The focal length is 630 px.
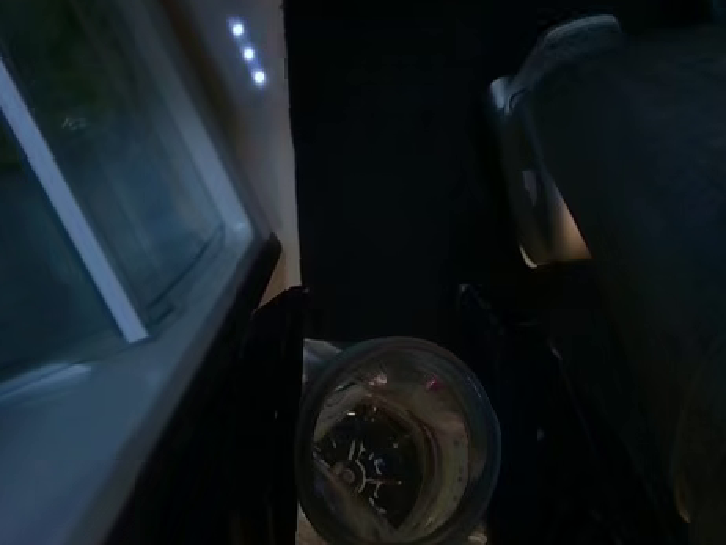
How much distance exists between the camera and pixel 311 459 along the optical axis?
0.296 feet

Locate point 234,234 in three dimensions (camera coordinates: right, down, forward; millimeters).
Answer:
(-114, -33, 563)

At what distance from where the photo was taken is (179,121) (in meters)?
0.548

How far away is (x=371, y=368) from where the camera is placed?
0.304 ft

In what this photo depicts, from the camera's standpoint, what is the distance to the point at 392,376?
0.306 feet

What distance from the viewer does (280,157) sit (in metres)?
0.638

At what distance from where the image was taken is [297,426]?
0.296 ft

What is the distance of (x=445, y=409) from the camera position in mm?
92

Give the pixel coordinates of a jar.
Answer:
(396, 451)

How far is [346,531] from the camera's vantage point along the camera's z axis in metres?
0.087

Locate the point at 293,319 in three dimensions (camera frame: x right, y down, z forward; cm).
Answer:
(-1.1, 0.7, 9.9)

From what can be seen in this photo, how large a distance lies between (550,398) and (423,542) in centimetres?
2.6
